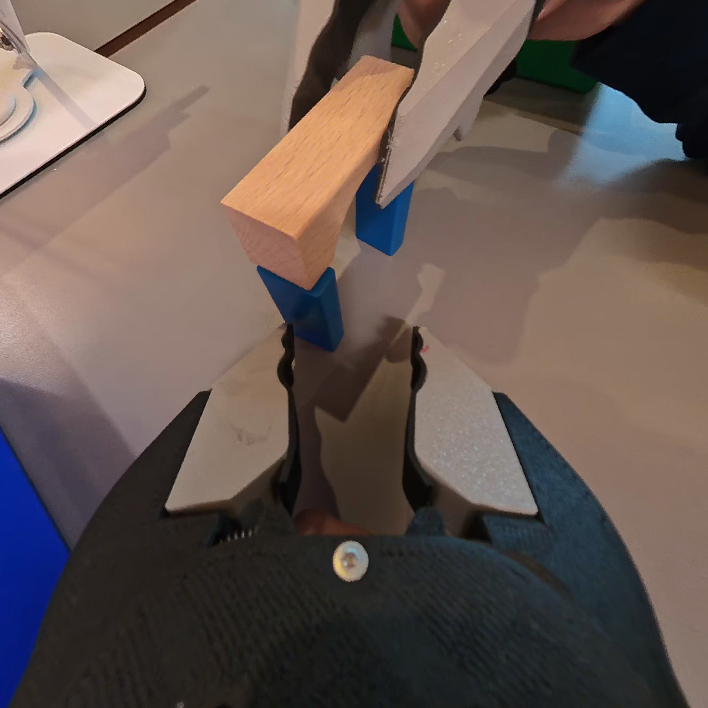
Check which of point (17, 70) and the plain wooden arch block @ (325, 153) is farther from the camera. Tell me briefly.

Point (17, 70) is deeper.

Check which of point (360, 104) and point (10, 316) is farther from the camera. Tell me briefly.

Point (10, 316) is deeper.

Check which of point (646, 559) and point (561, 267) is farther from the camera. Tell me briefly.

Point (561, 267) is deeper.

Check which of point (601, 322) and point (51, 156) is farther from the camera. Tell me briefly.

Point (51, 156) is deeper.

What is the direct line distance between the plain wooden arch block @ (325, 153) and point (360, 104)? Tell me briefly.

About 27 millimeters, straight-line.

